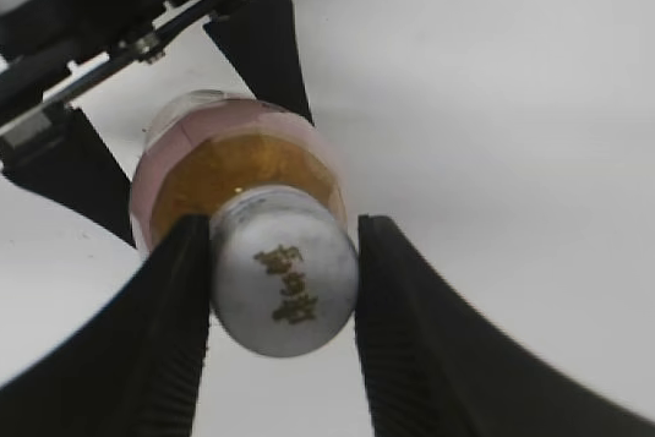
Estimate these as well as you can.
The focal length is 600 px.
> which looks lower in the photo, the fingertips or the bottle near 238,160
the fingertips
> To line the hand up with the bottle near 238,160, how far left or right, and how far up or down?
left: 0.011 m, up: 0.010 m
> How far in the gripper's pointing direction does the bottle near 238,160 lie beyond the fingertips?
0.027 m
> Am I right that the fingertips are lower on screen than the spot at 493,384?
no
